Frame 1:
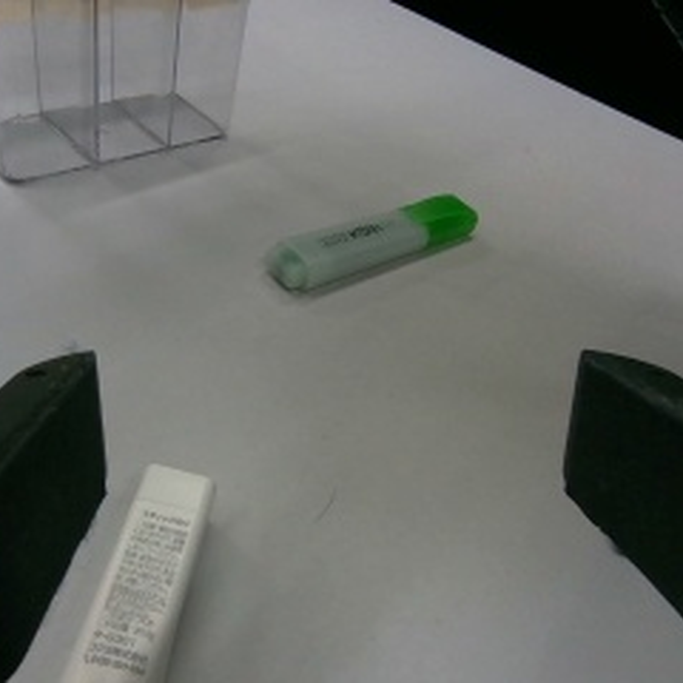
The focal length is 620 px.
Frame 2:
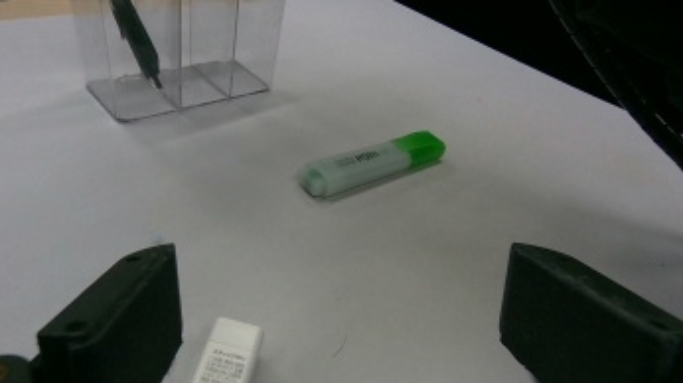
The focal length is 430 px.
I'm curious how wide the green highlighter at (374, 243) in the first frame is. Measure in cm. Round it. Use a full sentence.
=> The span of the green highlighter at (374, 243) in the first frame from edge to edge is 2 centimetres.
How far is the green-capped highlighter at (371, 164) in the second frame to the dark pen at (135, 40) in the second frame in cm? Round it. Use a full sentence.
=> A straight line from the green-capped highlighter at (371, 164) in the second frame to the dark pen at (135, 40) in the second frame would be 16 centimetres long.
